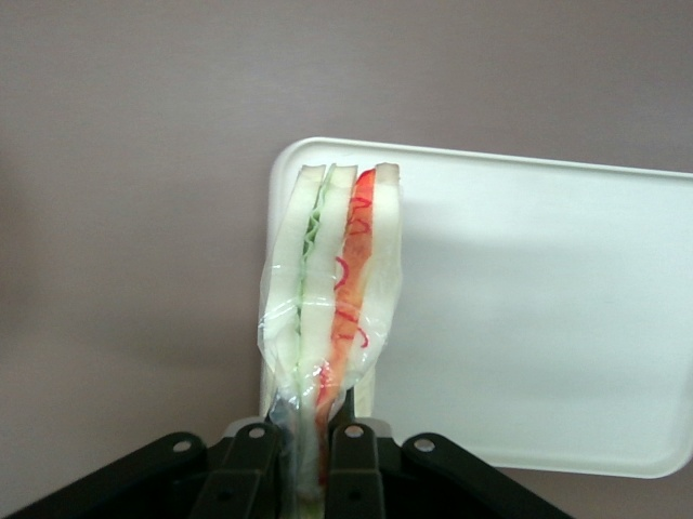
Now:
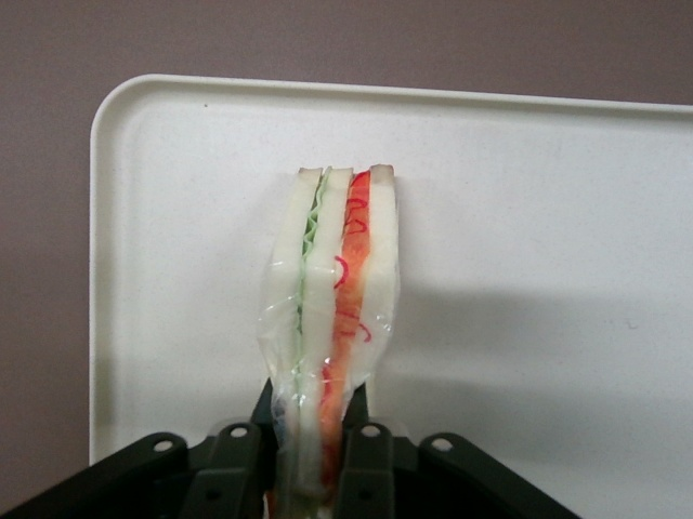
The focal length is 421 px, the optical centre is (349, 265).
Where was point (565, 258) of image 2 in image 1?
[573, 262]
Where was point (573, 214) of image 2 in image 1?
[580, 235]
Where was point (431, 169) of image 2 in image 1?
[494, 204]
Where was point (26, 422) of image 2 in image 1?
[216, 359]
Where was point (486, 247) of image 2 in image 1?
[525, 254]
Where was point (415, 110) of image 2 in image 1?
[487, 166]
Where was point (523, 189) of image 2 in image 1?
[551, 219]
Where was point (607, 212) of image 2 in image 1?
[602, 234]
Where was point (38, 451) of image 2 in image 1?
[224, 377]
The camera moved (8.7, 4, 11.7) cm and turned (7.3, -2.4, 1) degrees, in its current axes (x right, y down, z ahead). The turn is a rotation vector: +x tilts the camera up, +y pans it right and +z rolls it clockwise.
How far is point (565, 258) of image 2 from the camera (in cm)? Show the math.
Same point in image 1: (573, 262)
Lens distortion: small
Without the rotation = (573, 262) rotated by (-7.3, 2.4, -1) degrees = (598, 312)
Parallax in y = 312 − 258 = 54 px
Pixels from centre = 312 − 265 = 47 px
Depth = (focal length × move down − pixels from centre × move ahead) / parallax = (421 × 4 − 47 × 11.7) / 54 = (1684 − 549.9) / 54 = 1134.1 / 54 = 21.0 cm
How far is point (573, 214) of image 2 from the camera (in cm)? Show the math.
Same point in image 1: (580, 235)
Lens distortion: small
Without the rotation = (580, 235) rotated by (-7.3, 2.4, -1) degrees = (603, 284)
Parallax in y = 284 − 214 = 70 px
Pixels from centre = 284 − 265 = 19 px
Depth = (focal length × move down − pixels from centre × move ahead) / parallax = (421 × 4 − 19 × 11.7) / 70 = (1684 − 222.3) / 70 = 1461.7 / 70 = 20.9 cm
